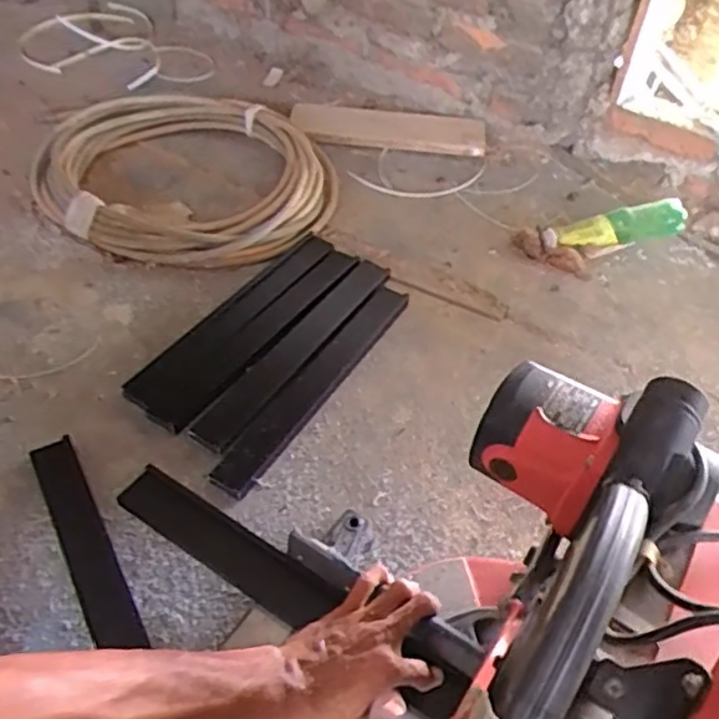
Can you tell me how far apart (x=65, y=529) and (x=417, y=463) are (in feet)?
1.257

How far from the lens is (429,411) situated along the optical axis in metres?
0.885

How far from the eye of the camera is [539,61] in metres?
1.183

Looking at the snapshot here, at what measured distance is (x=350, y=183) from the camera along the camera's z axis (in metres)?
1.197

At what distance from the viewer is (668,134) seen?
1.170 meters

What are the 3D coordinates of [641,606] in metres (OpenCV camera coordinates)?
(0.180, 0.158, 0.459)

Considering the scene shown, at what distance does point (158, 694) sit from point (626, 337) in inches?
29.68

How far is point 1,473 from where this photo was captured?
77.7cm

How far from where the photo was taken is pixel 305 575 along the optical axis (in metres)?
0.623

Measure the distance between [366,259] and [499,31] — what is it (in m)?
0.458

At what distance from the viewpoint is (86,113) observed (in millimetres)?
1144

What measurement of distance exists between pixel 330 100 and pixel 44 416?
30.56 inches

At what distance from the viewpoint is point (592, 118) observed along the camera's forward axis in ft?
3.950

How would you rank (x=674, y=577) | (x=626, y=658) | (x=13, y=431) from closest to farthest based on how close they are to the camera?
(x=626, y=658), (x=674, y=577), (x=13, y=431)

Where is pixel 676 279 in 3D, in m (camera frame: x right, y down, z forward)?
(0.469, -0.119, 1.063)

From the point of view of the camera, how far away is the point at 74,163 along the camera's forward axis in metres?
1.125

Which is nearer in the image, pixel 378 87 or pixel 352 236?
pixel 352 236

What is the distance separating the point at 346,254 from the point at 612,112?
518 millimetres

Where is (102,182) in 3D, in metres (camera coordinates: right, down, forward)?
(-0.399, -0.275, 1.115)

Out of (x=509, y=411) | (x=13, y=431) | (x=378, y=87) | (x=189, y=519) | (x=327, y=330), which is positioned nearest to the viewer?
(x=509, y=411)

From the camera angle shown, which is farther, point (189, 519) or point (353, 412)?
point (353, 412)

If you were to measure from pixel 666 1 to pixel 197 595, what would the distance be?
1049 millimetres
